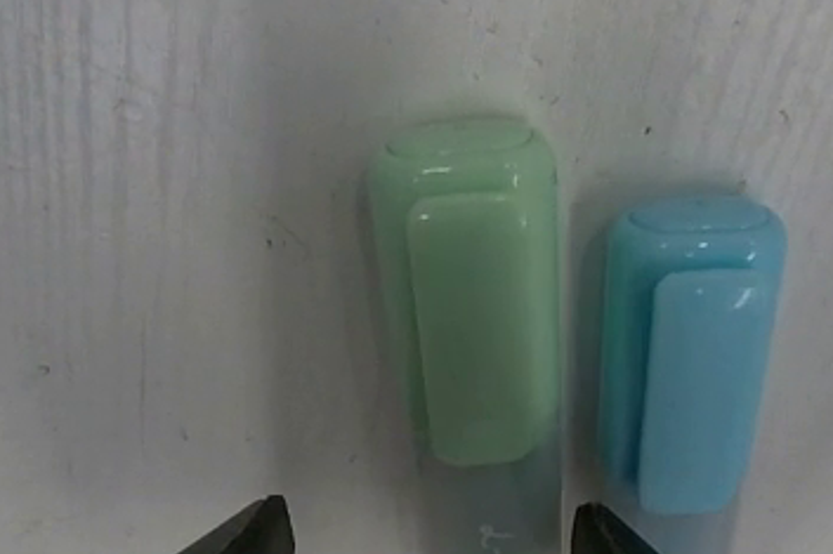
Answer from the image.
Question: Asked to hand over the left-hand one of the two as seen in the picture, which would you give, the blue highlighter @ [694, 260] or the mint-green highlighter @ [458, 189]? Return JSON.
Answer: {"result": "the mint-green highlighter"}

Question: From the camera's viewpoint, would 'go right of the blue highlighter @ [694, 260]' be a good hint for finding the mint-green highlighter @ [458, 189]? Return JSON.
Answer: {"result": "no"}

